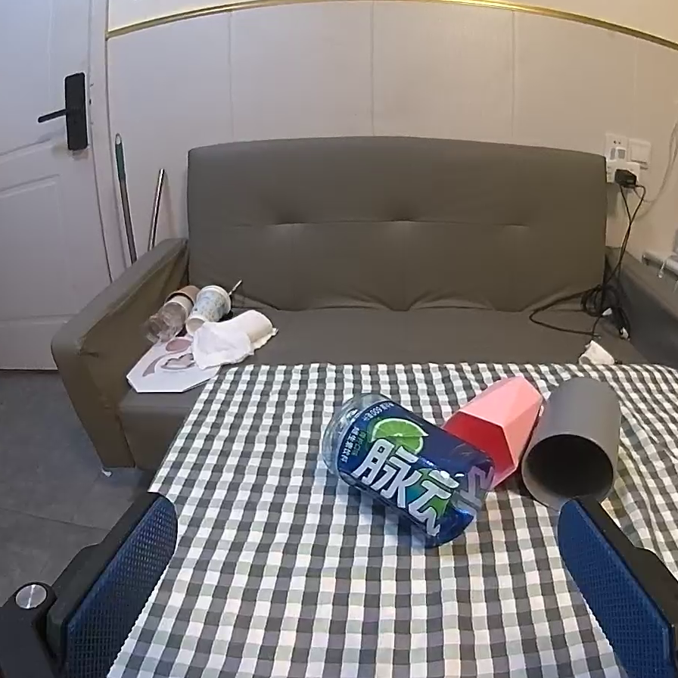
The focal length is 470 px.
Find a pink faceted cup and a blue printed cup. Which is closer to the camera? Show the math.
Pink faceted cup: at (494, 423), depth ~ 32.2 cm
Blue printed cup: at (408, 468), depth ~ 28.7 cm
Depths: 28.7 < 32.2
Answer: blue printed cup
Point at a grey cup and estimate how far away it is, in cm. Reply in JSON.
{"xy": [573, 453], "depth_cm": 36.2}
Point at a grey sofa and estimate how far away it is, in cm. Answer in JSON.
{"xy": [396, 272], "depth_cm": 120.4}
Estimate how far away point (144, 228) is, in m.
1.292
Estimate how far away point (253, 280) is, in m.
1.217
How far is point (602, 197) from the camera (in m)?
1.125
